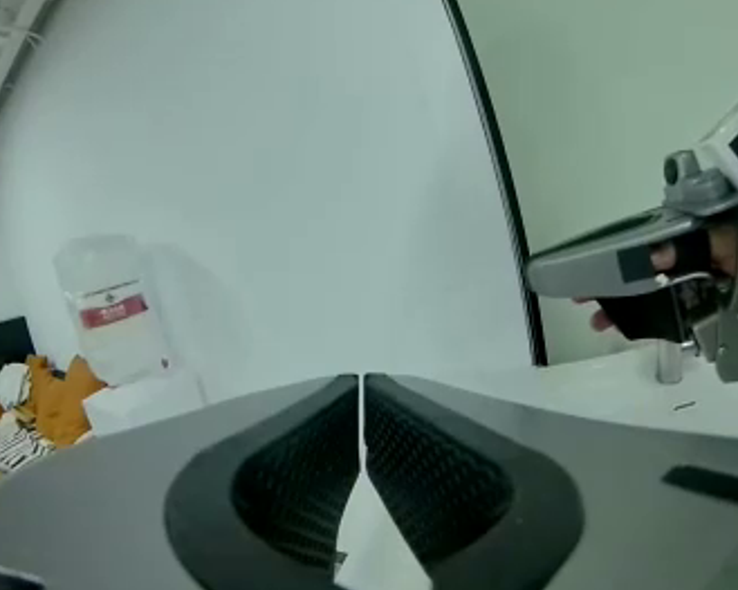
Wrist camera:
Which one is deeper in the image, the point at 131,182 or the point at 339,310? The point at 131,182.
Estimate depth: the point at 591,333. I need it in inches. Approximately 28.9 inches.
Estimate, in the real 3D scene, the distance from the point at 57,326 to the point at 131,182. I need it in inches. Approximately 58.5 inches.
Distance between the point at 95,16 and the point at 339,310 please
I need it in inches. Approximately 64.7 inches.
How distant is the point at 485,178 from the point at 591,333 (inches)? Approximately 18.1 inches.
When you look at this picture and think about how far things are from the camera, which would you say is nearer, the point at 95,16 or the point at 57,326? The point at 95,16.
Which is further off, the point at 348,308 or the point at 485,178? The point at 348,308.
